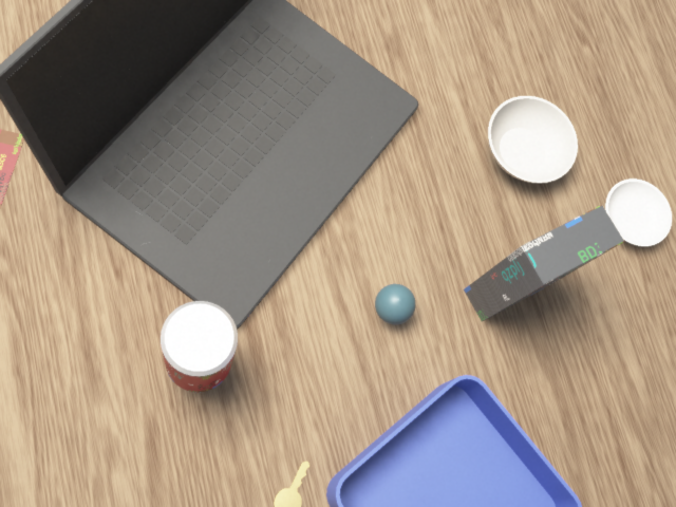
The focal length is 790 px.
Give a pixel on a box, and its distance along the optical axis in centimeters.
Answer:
(543, 262), 71.3 centimeters

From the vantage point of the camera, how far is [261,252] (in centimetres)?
82.8

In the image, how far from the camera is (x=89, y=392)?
2.527 ft

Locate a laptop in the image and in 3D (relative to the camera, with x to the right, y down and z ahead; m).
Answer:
[202, 132], at (-0.146, -0.130, 0.854)

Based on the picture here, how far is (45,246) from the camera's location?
2.635 feet

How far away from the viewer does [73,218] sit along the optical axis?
816mm

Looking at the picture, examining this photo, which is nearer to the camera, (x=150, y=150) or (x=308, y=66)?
(x=150, y=150)

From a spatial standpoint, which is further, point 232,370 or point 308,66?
point 308,66

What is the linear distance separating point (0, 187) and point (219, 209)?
8.77 inches

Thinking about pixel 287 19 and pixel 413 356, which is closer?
pixel 413 356

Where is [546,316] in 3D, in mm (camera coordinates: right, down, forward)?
(231, 69, 876)

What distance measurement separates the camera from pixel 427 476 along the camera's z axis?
80.0 centimetres

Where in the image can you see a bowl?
(639, 212)

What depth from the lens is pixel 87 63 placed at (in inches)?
27.80

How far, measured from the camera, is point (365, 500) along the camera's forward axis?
783 mm

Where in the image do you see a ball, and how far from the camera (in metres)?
(395, 304), 0.806 metres

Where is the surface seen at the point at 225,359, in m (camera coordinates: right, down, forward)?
(-0.097, 0.091, 0.681)

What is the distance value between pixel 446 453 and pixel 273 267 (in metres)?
0.261

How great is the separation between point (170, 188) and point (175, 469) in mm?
285

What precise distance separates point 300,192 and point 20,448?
375 mm

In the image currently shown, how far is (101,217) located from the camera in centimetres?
81.0
